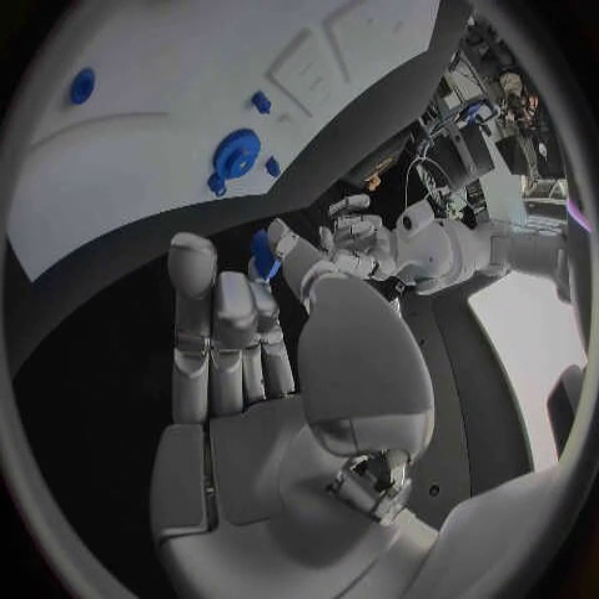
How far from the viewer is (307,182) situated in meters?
0.451

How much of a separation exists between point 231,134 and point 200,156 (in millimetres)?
38

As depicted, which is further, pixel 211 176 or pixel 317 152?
pixel 317 152

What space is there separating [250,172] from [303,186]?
280 millimetres

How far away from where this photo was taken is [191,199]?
181 mm

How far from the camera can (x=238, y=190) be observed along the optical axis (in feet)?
0.818

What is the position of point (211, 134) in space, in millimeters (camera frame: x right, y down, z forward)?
(-81, -129, 122)

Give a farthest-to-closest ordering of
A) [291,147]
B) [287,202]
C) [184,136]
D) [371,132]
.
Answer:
[287,202], [371,132], [291,147], [184,136]

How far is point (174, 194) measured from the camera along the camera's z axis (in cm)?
15.0

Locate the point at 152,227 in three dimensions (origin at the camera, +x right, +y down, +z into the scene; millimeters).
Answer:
(-190, -77, 170)

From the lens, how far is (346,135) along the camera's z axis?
11.92 inches

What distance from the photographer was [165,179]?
4.87 inches

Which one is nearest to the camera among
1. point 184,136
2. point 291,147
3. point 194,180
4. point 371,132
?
point 184,136

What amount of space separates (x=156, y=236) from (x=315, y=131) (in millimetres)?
281

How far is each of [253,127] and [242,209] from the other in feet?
0.641

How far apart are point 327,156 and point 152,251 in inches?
16.33

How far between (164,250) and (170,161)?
164mm

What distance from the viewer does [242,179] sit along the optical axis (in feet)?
0.746

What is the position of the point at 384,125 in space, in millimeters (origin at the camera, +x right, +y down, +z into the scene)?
(256, -395, 336)

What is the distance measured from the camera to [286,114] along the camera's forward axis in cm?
15.8

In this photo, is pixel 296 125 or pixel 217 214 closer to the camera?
pixel 296 125

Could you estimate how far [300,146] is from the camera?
9.64 inches

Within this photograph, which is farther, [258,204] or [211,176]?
[258,204]
